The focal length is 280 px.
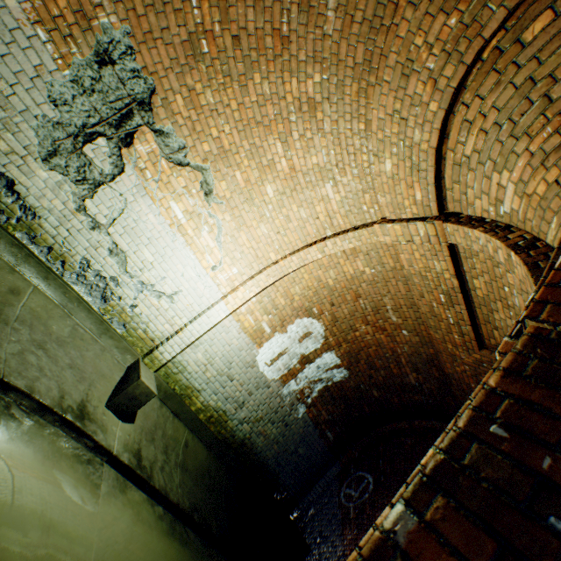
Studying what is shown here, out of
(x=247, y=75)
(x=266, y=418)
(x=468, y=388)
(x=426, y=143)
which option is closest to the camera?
(x=426, y=143)

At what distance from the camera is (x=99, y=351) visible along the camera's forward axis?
13.3 ft

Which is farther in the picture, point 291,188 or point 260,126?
point 291,188

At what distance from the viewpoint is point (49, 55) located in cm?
268

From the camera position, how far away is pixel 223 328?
5207 mm

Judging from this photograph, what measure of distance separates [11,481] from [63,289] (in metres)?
2.34

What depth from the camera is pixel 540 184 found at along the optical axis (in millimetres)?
2223

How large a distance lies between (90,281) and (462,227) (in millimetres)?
4830

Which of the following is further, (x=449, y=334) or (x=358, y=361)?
(x=358, y=361)

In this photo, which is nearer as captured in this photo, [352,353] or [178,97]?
[178,97]

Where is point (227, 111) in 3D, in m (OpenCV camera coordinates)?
(-0.73, -2.31, 3.85)

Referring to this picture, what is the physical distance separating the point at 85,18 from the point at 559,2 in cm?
384

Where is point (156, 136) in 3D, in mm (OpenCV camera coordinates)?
(-1637, -1904, 3703)

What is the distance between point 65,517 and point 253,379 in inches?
141

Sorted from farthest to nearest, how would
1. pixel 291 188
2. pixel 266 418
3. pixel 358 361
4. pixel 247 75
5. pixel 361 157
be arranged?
pixel 358 361 → pixel 266 418 → pixel 291 188 → pixel 361 157 → pixel 247 75

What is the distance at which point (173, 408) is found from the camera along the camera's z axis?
16.0 feet

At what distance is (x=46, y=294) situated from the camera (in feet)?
12.0

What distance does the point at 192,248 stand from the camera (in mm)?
4633

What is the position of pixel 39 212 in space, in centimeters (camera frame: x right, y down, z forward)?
(-290, -81, 336)

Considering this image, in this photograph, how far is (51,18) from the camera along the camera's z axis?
251cm

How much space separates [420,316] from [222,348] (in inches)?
145

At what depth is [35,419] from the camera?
273cm

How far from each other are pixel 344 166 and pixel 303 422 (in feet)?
17.8
